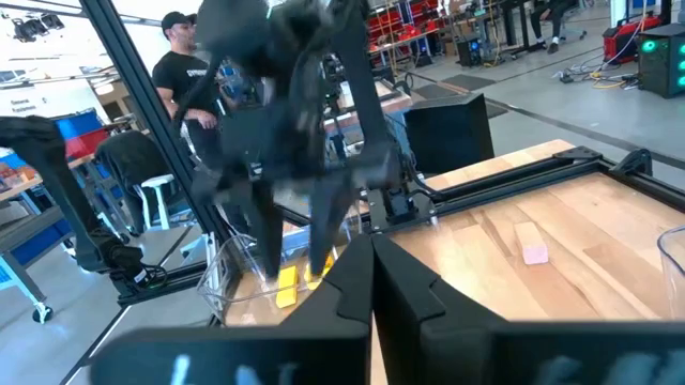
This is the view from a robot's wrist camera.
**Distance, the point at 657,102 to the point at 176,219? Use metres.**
3.74

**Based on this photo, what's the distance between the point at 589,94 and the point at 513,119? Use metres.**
0.75

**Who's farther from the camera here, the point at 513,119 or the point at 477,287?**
point at 513,119

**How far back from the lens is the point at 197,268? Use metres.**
0.75

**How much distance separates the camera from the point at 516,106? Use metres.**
3.63

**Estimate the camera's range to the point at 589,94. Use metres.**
3.27

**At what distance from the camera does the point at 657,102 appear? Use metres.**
2.69

